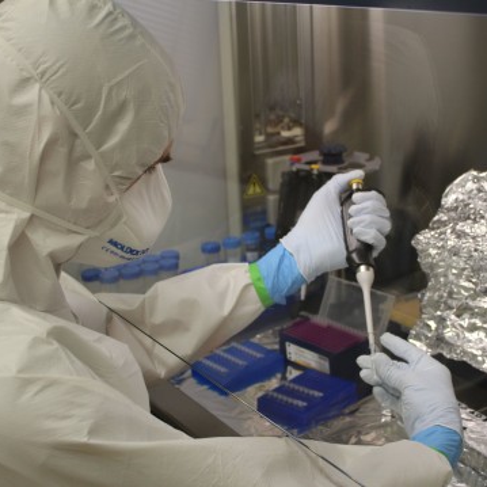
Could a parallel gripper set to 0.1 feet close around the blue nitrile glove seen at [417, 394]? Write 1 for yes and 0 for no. 0
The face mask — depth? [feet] About 5 feet
